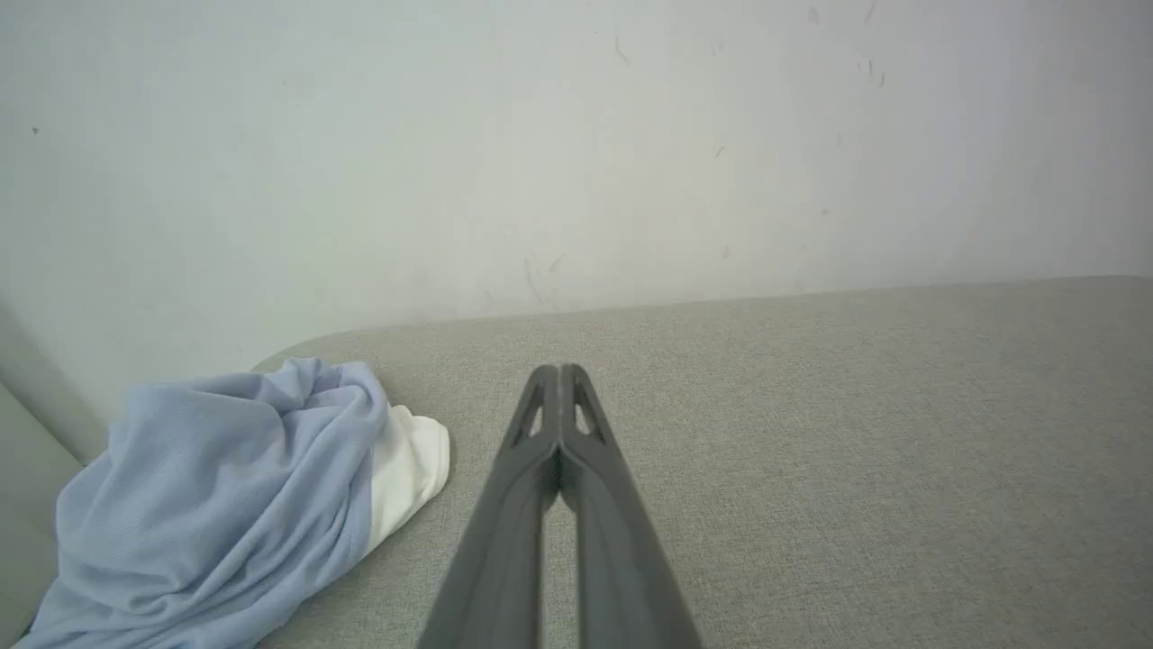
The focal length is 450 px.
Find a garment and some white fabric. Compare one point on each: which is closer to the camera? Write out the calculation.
Garment: at (218, 519), depth ≈ 19.5 cm
White fabric: at (410, 449), depth ≈ 28.2 cm
Compare the depths: 19.5 < 28.2
Answer: garment
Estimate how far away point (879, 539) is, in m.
0.226
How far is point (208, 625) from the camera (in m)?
0.184
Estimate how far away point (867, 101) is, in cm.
50.4
